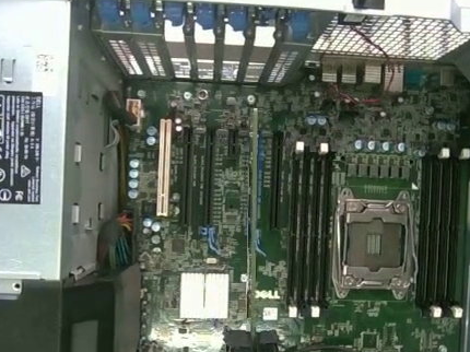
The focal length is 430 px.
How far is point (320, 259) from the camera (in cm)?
40.2
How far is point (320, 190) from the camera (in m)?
0.40
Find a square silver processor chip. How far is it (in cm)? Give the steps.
Location: (374, 245)
Edge pixels: (374, 200), (374, 289)
Size in the image = 289 - 200 = 89 px
Actual size ≈ 8.3 cm
Depth = focal length * actual size / size in the image = 430 * 8.3 / 89 = 40.1 cm
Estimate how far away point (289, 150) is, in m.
0.40
